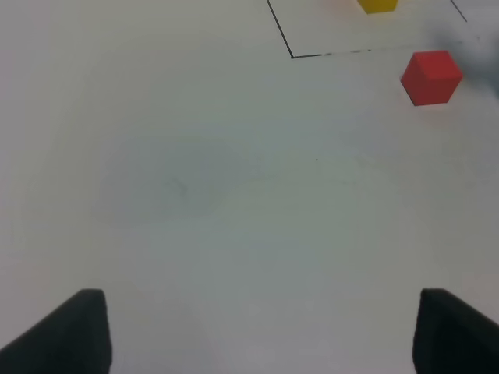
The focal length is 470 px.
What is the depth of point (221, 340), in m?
0.33
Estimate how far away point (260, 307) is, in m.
0.35
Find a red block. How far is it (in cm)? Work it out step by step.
Position in the image: (432, 77)
Opposite edges: (401, 80), (462, 75)
Apparent span = sqrt((462 - 401)**2 + (80 - 75)**2) = 61 px
Real span ~ 5.9 cm
Depth = focal length * real span / apparent span = 470 * 5.9 / 61 = 45.5 cm
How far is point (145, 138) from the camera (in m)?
0.43
